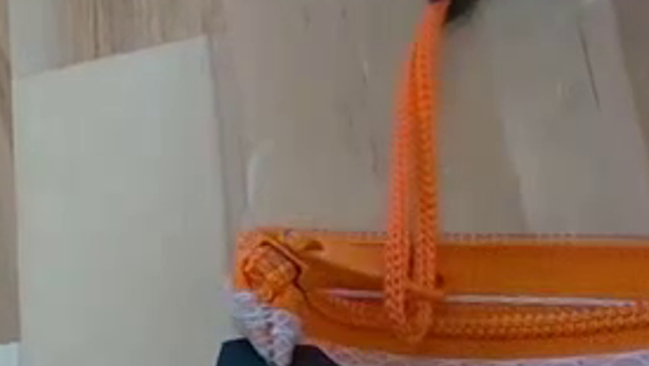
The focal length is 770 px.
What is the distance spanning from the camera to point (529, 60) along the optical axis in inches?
5.47

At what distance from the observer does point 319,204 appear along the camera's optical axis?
133 mm

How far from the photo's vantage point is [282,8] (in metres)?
0.147

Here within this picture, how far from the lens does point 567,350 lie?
0.390 ft

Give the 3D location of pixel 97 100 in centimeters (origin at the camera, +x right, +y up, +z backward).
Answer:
(-4.4, 1.6, -14.4)

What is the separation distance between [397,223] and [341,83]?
1.19 inches

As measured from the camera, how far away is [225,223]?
0.133m

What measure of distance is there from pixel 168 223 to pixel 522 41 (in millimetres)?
69

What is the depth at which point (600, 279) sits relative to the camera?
12.1 centimetres

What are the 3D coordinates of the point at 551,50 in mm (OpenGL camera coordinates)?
(37, 22, -139)

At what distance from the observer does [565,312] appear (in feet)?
0.391

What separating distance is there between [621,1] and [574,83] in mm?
17

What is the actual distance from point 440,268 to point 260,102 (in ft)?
0.146

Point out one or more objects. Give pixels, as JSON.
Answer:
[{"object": "orange pull cord", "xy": [411, 171]}]

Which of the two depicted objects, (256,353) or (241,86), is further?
(241,86)

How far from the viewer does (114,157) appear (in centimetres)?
14.0

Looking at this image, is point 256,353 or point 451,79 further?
point 451,79
